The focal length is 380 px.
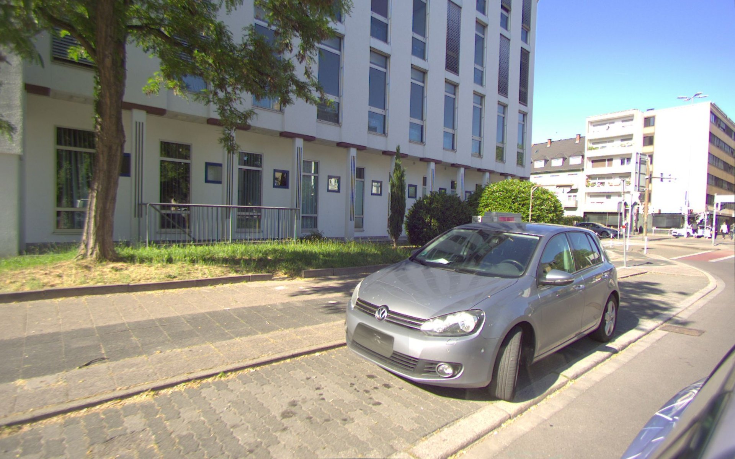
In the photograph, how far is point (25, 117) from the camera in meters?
8.39

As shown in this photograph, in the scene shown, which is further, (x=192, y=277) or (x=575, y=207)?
(x=575, y=207)

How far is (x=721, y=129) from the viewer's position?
55161 mm

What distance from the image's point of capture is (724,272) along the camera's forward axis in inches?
503

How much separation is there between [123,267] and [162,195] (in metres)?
6.13

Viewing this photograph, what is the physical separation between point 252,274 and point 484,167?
636 inches

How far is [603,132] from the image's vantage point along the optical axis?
60.3 m

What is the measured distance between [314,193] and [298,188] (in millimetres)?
2152

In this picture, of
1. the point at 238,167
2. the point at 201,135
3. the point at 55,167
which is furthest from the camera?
the point at 238,167

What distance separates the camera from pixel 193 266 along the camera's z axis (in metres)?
7.24

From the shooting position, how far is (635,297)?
7794mm

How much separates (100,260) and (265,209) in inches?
276

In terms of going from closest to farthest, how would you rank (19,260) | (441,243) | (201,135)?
(441,243)
(19,260)
(201,135)

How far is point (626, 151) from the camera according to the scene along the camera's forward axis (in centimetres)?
5887

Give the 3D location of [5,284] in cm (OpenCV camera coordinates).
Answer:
(-505, 80, 537)

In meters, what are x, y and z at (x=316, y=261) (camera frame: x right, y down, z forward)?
(-1.06, 0.81, 8.66)

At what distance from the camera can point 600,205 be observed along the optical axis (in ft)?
199

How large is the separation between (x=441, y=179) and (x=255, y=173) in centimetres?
1033

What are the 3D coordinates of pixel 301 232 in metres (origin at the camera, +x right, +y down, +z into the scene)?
(-2.15, 0.25, 13.33)

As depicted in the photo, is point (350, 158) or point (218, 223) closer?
point (218, 223)

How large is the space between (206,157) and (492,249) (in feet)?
32.2

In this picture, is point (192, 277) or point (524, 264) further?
point (192, 277)

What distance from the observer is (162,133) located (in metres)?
11.3
